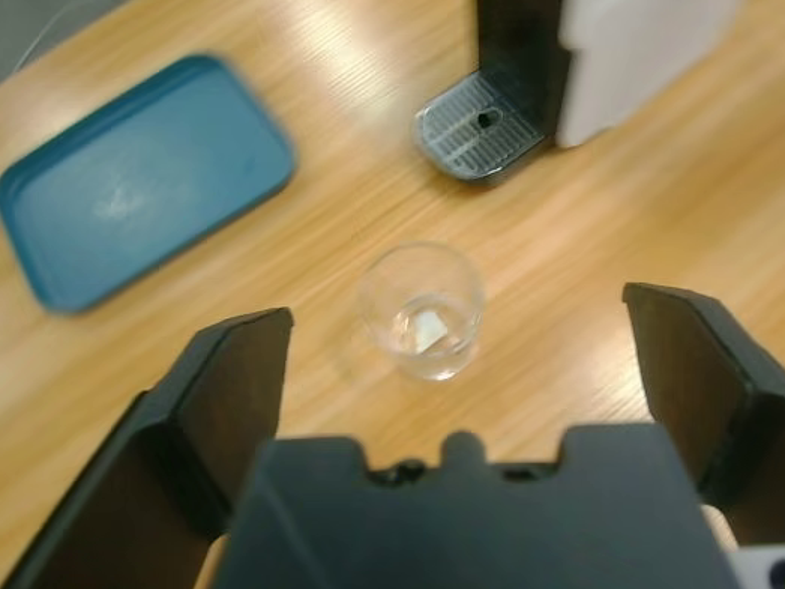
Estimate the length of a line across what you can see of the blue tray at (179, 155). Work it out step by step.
Physical size ≈ 23.5 cm
Edge pixels: (17, 255), (258, 106)
Apparent size = √((258 - 17)² + (255 - 106)²) = 283 px
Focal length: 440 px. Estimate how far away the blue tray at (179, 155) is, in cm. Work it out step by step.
Depth = focal length × physical size / apparent size = 440 × 23.5 / 283 = 36.5 cm
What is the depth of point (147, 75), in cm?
41.0
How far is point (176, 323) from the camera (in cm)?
34.5
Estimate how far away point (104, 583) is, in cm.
6.2
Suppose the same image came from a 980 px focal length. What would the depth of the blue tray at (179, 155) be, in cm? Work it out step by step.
Depth = focal length × physical size / apparent size = 980 × 23.5 / 283 = 81.4 cm
